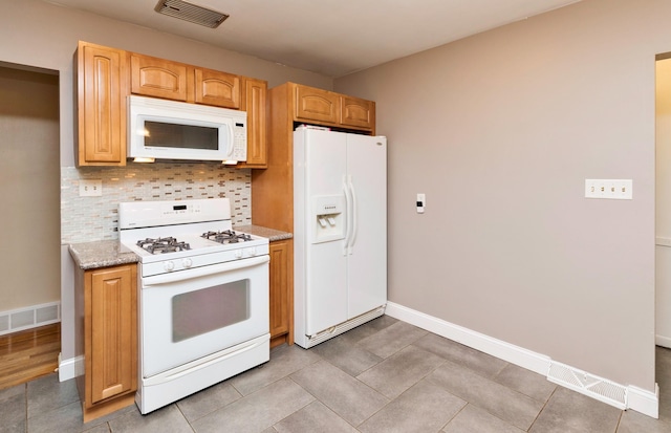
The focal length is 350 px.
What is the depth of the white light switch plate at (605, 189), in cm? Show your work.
Opposite edges: (584, 189), (632, 189)
True span ≈ 29.1 cm
Span in pixels = 632 − 584 = 48 px
Distance from the camera = focal length × true span / span in pixels = 350 × 29.1 / 48 = 212.2 cm
